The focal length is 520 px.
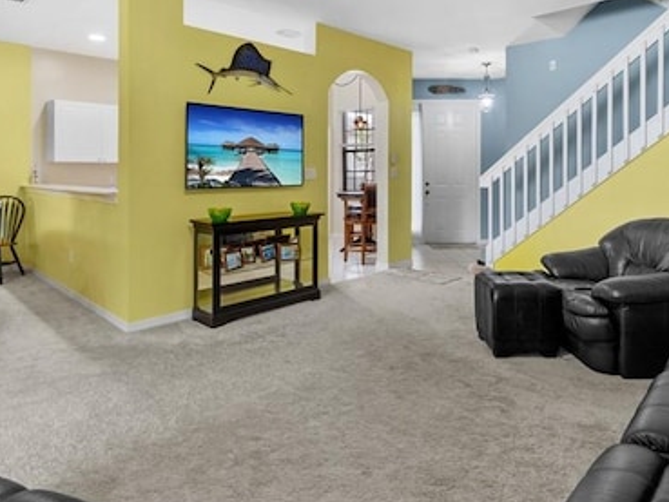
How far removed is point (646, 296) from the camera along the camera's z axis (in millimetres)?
2889

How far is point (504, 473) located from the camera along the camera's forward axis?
2114mm

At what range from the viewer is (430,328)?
403 centimetres

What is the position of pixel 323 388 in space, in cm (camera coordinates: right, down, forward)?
(-5, 76, 297)

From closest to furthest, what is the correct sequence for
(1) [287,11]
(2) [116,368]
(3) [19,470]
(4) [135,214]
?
(3) [19,470]
(2) [116,368]
(4) [135,214]
(1) [287,11]

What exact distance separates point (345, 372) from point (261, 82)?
284cm

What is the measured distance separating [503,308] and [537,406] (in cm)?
78

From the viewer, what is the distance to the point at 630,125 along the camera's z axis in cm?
441

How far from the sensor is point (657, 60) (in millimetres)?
4140

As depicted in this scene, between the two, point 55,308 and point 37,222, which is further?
point 37,222

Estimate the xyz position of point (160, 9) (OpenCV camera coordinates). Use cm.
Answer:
(-135, -189, 395)

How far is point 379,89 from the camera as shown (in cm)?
605

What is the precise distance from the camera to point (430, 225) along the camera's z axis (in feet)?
28.2

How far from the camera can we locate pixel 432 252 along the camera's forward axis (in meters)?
7.71

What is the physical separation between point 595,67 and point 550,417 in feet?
13.4

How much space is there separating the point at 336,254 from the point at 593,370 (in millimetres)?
4804

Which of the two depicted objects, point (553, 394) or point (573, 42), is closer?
point (553, 394)

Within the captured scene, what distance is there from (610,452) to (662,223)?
265 cm

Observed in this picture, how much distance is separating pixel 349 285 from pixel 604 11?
12.7ft

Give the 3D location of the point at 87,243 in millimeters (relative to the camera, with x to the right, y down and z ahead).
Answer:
(-2178, -82, 4700)

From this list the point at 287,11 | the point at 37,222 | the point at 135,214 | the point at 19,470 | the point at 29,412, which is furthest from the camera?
the point at 37,222

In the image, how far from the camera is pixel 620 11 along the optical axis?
4.85 metres

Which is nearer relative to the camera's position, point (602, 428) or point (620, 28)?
point (602, 428)
